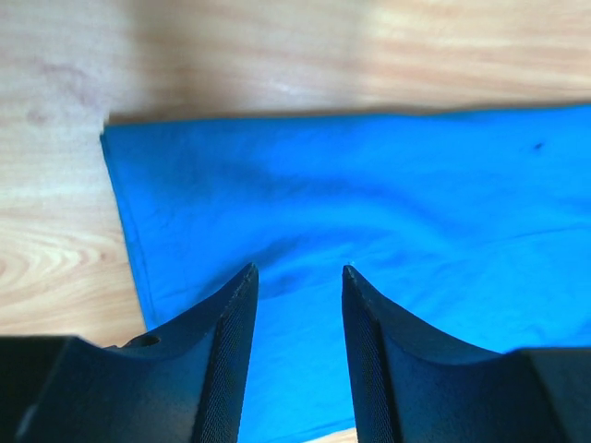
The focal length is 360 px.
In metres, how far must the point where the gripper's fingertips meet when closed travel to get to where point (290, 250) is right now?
0.072

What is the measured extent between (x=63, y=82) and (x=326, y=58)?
0.110 m

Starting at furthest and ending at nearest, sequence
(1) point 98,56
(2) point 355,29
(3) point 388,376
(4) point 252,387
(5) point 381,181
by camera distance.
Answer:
1. (4) point 252,387
2. (5) point 381,181
3. (2) point 355,29
4. (1) point 98,56
5. (3) point 388,376

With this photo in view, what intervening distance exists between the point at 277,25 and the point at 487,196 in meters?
0.180

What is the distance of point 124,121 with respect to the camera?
15.4 cm

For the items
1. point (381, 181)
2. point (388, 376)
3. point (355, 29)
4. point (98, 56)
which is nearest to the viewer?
point (388, 376)

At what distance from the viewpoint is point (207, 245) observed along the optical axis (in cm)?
20.0

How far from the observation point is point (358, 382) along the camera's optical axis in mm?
102

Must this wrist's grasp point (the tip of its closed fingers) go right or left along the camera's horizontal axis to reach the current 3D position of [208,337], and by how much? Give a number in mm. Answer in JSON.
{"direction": "left", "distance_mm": 19}

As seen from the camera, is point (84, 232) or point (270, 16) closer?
point (270, 16)

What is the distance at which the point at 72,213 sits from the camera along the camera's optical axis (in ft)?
0.555

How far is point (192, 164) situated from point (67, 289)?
0.325 feet

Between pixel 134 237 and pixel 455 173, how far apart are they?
19.1 centimetres

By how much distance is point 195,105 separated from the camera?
0.523 feet

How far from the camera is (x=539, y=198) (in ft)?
0.871

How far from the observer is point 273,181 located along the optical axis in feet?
0.621

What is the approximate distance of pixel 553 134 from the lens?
23.0 cm

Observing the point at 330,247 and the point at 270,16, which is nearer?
the point at 270,16

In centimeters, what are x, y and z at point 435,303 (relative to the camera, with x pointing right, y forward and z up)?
(11.3, 30.3, -6.7)

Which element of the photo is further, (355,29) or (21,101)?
(355,29)

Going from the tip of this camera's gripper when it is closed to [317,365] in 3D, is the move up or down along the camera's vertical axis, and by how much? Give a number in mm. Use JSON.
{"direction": "down", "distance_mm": 99}

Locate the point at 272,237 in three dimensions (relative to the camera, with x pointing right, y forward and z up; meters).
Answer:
(-0.017, 0.211, -0.008)

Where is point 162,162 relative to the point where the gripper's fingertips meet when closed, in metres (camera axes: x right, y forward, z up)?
(-0.062, 0.014, 0.048)

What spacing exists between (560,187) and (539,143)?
5.8cm

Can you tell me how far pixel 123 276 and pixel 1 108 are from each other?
0.096 meters

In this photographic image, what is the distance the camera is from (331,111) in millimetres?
182

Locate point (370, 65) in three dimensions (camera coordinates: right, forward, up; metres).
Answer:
(0.034, 0.174, 0.078)
